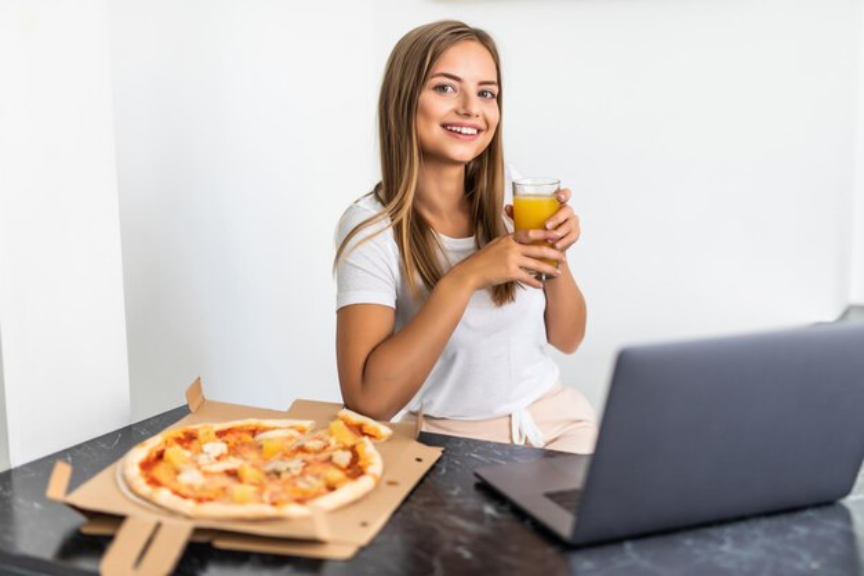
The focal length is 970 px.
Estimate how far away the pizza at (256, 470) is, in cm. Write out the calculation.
Endpoints: (123, 480), (381, 456)
Physical size ≈ 32.3 cm
Size in the image = √((381 - 123)² + (480 - 456)²) = 259 px
Distance from the camera = focal length · physical size / size in the image = 970 · 32.3 / 259 = 121.0 cm
